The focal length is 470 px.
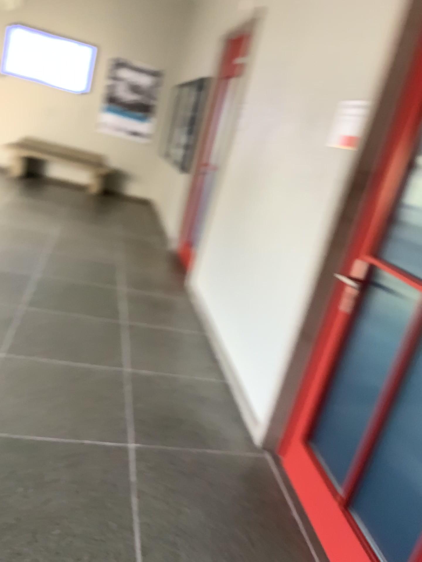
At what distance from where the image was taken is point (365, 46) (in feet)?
7.21

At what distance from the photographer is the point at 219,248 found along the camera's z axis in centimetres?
399

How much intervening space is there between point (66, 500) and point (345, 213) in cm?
161

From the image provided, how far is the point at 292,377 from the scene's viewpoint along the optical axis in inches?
91.2

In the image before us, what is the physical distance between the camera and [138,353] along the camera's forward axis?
302 cm

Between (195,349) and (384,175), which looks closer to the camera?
(384,175)

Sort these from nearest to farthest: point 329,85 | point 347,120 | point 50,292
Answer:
point 347,120 → point 329,85 → point 50,292

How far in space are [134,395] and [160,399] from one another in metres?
0.14

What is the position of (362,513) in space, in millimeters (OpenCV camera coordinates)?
(549, 856, 1729)

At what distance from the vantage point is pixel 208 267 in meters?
4.20

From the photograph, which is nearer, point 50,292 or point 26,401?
point 26,401

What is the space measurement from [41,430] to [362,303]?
59.6 inches

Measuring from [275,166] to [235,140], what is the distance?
1239mm

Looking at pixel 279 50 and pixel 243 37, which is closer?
pixel 279 50

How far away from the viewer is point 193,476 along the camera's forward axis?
2.07m

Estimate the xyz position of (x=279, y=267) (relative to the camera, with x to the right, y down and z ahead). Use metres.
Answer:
(0.38, -0.07, 2.68)

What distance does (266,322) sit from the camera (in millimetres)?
2691

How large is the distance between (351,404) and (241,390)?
2.32ft

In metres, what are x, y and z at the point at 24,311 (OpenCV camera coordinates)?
(-1.25, 0.22, 3.15)

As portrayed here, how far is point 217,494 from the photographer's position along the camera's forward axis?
2.01 meters

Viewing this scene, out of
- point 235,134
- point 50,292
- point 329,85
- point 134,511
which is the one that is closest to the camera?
point 134,511

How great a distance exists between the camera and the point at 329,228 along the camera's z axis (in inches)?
83.3

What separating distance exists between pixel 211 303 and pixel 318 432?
153 cm
